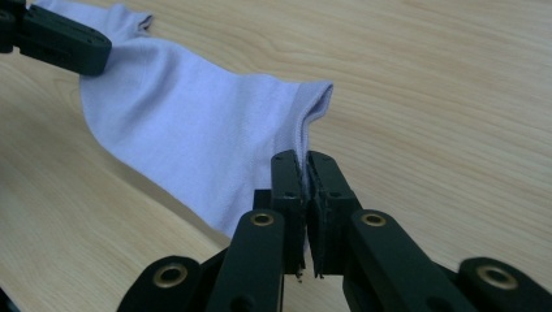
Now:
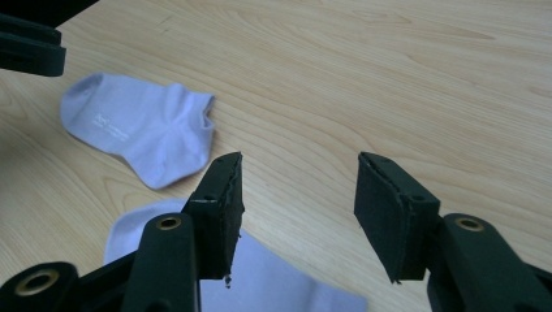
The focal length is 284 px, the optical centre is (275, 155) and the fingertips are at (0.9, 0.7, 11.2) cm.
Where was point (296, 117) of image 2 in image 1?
[217, 29]
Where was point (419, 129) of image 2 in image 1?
[313, 32]
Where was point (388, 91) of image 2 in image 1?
[295, 7]
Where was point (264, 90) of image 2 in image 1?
[196, 10]
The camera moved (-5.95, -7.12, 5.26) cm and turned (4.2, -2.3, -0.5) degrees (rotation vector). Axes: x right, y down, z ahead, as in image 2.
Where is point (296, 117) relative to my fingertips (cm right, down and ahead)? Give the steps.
Same point in image 1: (217, 29)
Lens distortion: small
Without the rotation = (217, 29) rotated by (-4.2, 2.3, 0.5) degrees = (231, 54)
Disparity in x = 231 - 296 = -65 px
Pixels from centre = 231 - 275 = -44 px
Depth = (focal length * move right - pixels from centre * move ahead) / disparity = (284 * (-5.95) - (-44) * 5.26) / (-65) = (-1689.8 - (-231.44)) / (-65) = -1458.36 / (-65) = 22.4 cm
Right of the camera = (x - centre x) * depth / focal length = (296 - 275) * 22.4 / 284 = 1.7 cm
Down from the camera = (y - centre y) * depth / focal length = (117 - 155) * 22.4 / 284 = -3.0 cm
From the fingertips = (right, down, depth) - fingertips = (1.7, -3.0, 22.4) - (0.9, 0.7, 11.2) = (0.8, -3.7, 11.2) cm
Between the fingers? no
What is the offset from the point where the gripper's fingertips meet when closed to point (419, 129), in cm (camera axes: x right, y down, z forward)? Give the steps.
Same point in image 1: (313, 32)
Lens distortion: small
Without the rotation = (313, 32) rotated by (-4.2, 2.3, 0.5) degrees = (324, 56)
Disparity in x = 324 - 419 = -95 px
Pixels from centre = 324 - 275 = 49 px
Depth = (focal length * move right - pixels from centre * move ahead) / disparity = (284 * (-5.95) - 49 * 5.26) / (-95) = (-1689.8 - 257.74) / (-95) = -1947.54 / (-95) = 20.5 cm
Right of the camera = (x - centre x) * depth / focal length = (419 - 275) * 20.5 / 284 = 10.4 cm
Down from the camera = (y - centre y) * depth / focal length = (129 - 155) * 20.5 / 284 = -1.9 cm
From the fingertips = (right, down, depth) - fingertips = (10.4, -1.9, 20.5) - (0.9, 0.7, 11.2) = (9.5, -2.6, 9.3) cm
Between the fingers? no
